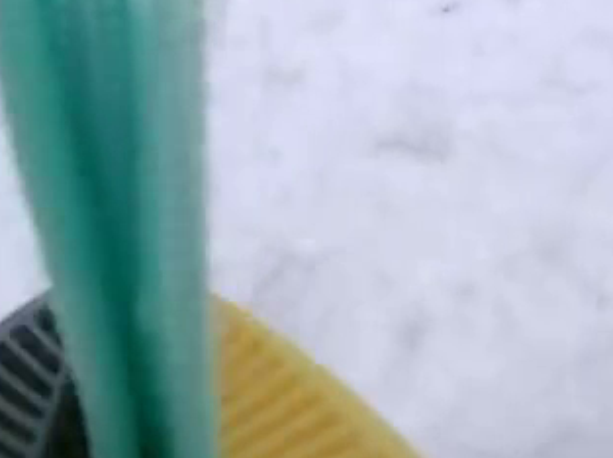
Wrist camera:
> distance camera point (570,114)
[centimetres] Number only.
22
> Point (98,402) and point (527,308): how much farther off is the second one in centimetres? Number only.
11
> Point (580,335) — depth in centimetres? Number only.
20
